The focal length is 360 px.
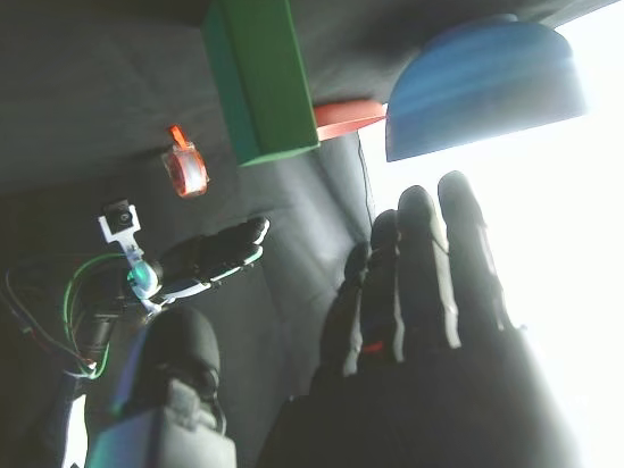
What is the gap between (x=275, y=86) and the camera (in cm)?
12.9

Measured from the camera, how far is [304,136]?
13.4 centimetres

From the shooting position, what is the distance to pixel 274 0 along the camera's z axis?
130 millimetres

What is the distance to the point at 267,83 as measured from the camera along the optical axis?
0.13m

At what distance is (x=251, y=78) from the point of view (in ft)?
0.41
